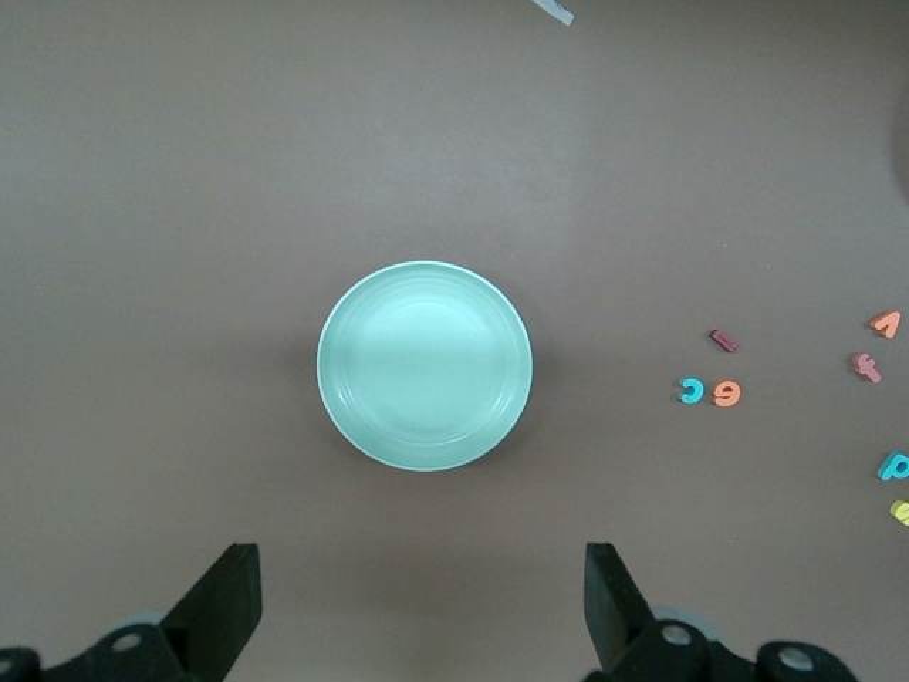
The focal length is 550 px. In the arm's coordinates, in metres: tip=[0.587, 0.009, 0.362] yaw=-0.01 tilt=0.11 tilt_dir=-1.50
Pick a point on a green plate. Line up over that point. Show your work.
Green plate: at (423, 363)
Where the gripper would land: (444, 336)
Gap right in the picture ≈ -0.020 m
Gap up in the picture ≈ -0.024 m
Picture right, in the arm's axes = (cos(yaw), sin(yaw)) = (cos(-0.01), sin(-0.01)) = (1.000, -0.010)
Picture up, in the arm's axes = (-sin(yaw), cos(yaw)) = (0.010, 1.000)
Move = gap right · picture right + gap up · picture up = -0.020 · (1.000, -0.010) + (-0.024) · (0.010, 1.000) = (-0.020, -0.024) m
Target = tip + move = (0.587, 0.009) + (-0.020, -0.024) = (0.567, -0.015) m
Length of the move = √((-0.020)² + (-0.024)²) = 0.031 m
Lined up before moving (within 0.02 m)? 0.031 ≥ 0.02, so no
